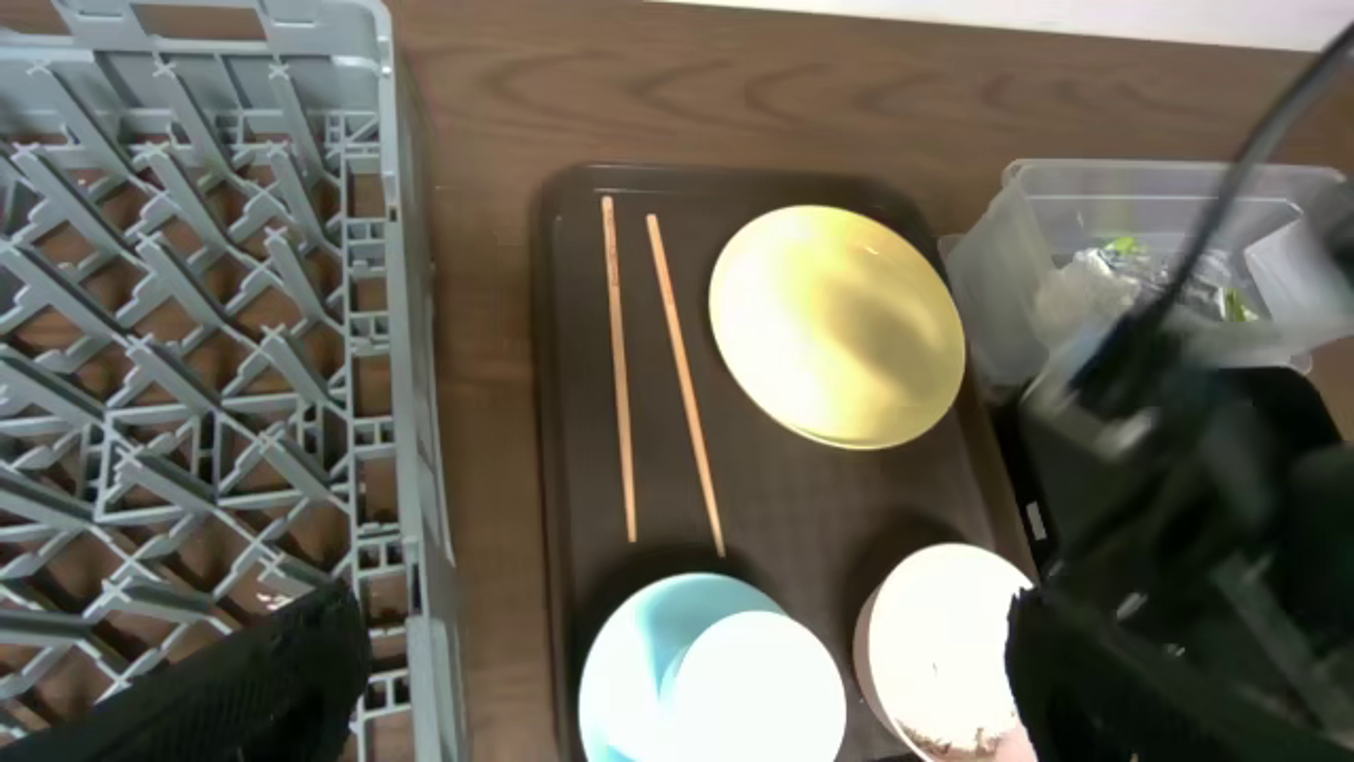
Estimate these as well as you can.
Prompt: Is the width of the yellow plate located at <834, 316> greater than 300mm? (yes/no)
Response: No.

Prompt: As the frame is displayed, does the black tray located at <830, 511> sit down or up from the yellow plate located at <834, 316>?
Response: down

